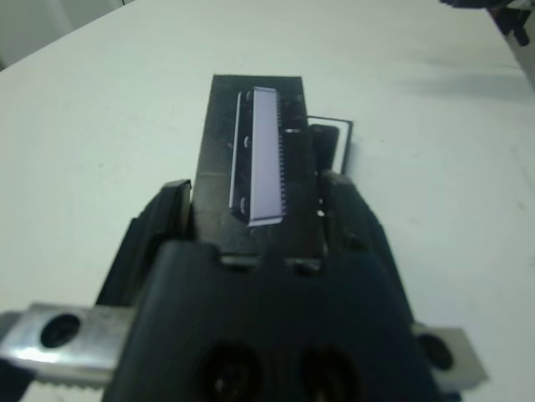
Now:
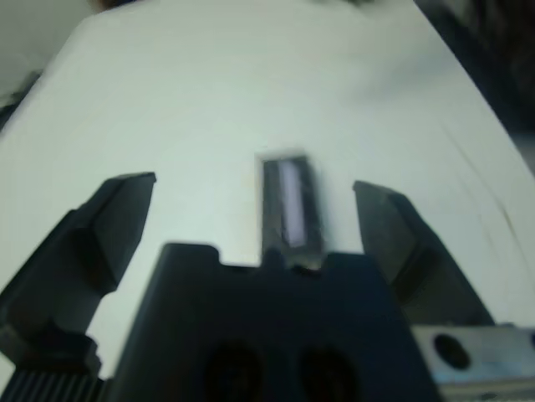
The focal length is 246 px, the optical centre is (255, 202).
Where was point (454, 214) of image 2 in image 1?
[496, 208]
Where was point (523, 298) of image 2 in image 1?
out of view
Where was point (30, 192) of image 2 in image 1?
[58, 86]
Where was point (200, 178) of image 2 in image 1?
hidden
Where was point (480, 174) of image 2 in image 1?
[532, 179]
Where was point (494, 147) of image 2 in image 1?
out of view
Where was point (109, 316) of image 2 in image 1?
[92, 206]
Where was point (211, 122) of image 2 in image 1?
[256, 67]
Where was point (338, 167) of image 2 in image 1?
[378, 135]
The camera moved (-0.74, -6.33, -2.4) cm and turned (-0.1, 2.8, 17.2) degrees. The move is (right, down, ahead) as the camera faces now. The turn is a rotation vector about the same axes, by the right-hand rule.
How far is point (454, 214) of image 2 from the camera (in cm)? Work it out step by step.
In image 1: (496, 208)
Lens distortion: too large to triangulate
Estimated depth ≈ 22.7 cm
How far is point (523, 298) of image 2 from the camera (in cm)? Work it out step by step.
In image 1: out of view, so can't triangulate
Estimated depth ≈ 17.9 cm
